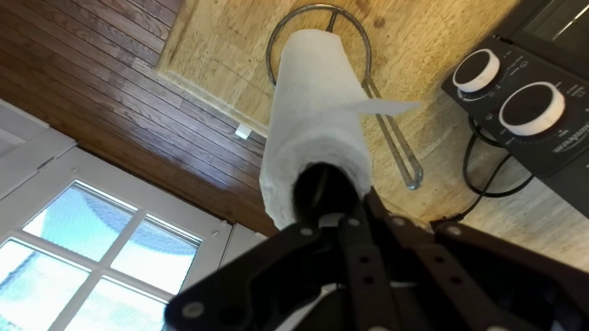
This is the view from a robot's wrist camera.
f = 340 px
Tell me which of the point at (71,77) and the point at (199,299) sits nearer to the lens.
the point at (199,299)
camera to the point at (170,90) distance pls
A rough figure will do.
142 cm
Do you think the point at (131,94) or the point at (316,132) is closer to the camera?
the point at (316,132)
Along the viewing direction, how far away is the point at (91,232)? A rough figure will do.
136 cm
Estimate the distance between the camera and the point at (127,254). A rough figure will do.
138 cm
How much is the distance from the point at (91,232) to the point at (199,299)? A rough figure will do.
152 cm
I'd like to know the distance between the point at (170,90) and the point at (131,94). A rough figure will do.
17 cm
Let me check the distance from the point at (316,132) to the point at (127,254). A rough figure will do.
146 cm
